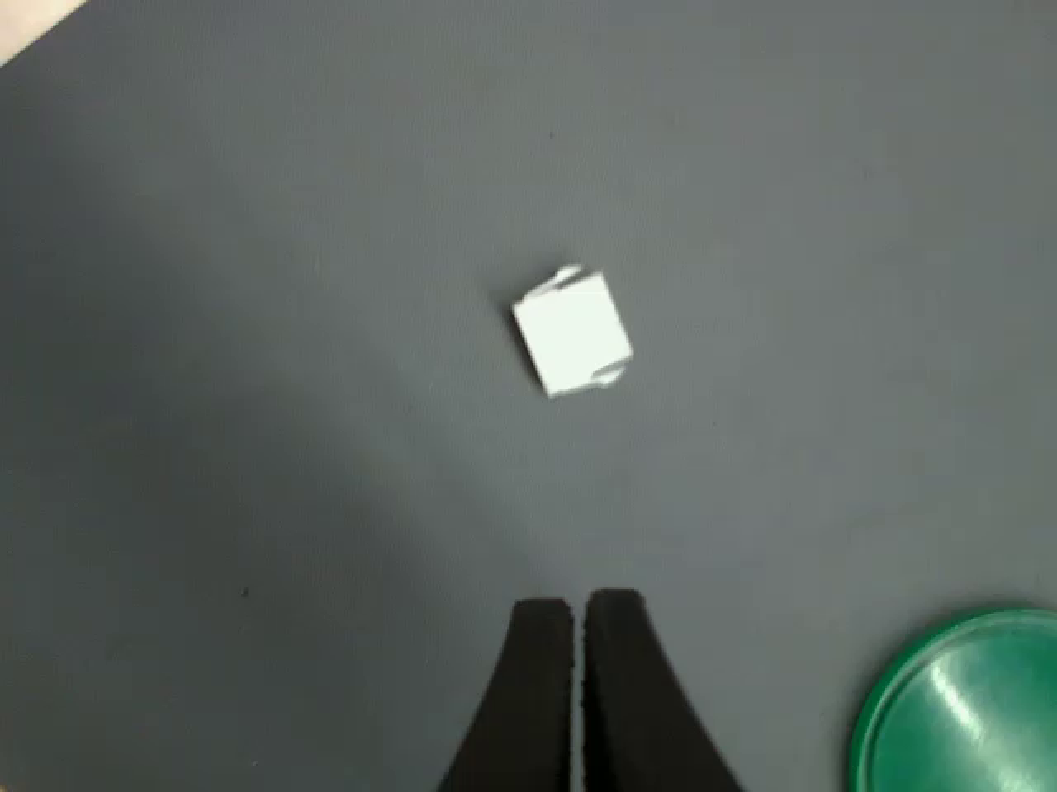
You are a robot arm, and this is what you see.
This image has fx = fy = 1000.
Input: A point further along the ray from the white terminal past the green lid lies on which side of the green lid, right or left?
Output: right
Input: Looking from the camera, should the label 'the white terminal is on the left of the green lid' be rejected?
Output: no
